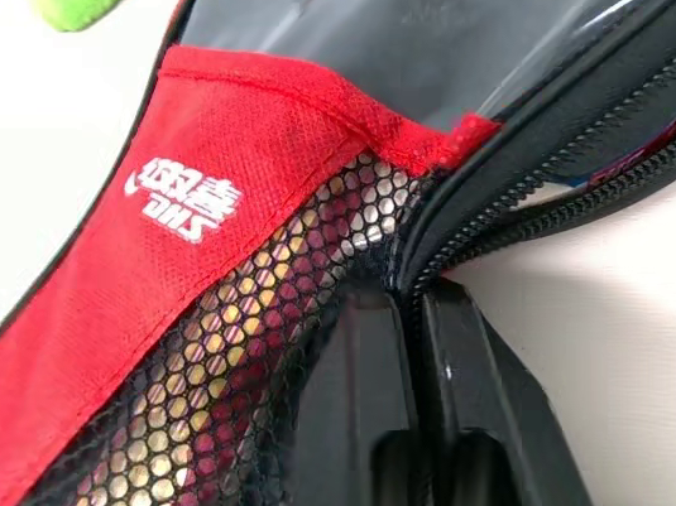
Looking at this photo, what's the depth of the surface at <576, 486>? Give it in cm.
5.5
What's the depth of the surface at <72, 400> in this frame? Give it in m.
0.105
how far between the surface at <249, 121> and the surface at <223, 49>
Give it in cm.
3.6
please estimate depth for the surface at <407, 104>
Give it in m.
0.102
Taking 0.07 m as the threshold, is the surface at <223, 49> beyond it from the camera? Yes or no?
yes
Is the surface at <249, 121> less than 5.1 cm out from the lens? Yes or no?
no
